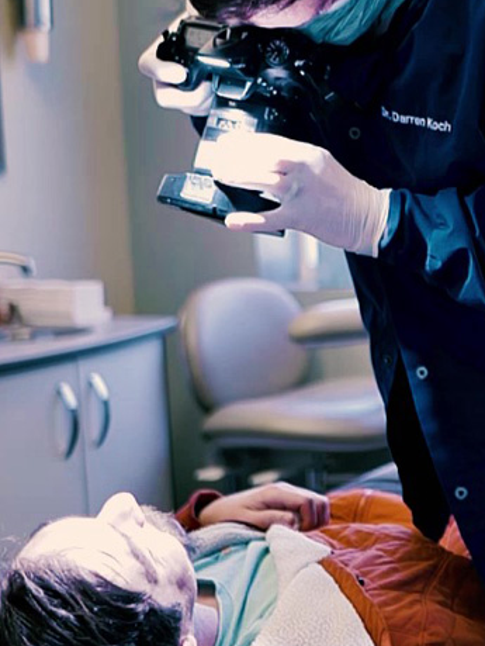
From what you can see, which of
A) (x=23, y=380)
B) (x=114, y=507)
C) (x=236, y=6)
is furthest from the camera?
(x=23, y=380)

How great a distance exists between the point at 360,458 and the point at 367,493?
153 centimetres

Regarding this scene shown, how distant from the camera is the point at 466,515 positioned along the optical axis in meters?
1.50

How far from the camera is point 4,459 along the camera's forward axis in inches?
112

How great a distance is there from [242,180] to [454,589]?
560 mm

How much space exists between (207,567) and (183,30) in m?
0.67

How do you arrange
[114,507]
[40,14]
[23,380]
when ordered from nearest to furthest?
1. [114,507]
2. [23,380]
3. [40,14]

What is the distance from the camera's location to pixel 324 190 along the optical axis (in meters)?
1.43

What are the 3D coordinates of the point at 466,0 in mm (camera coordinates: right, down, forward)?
(219, -316, 1416)

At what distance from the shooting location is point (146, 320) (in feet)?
11.3

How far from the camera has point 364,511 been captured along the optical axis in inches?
82.1

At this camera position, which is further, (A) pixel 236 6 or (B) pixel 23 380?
(B) pixel 23 380

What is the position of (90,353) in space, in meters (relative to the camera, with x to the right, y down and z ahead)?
(-0.32, 0.06, 3.10)

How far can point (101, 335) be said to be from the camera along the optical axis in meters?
3.17

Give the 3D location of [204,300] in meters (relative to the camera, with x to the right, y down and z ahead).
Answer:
(-0.09, -0.05, 3.36)

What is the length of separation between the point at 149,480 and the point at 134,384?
239mm

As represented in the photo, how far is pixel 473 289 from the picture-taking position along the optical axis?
53.6 inches

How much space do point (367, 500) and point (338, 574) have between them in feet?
1.26

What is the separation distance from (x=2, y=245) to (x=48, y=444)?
712 mm

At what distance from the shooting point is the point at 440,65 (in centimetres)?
144

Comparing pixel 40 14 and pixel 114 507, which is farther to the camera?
pixel 40 14

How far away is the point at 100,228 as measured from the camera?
3893mm

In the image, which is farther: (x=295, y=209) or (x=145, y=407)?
(x=145, y=407)
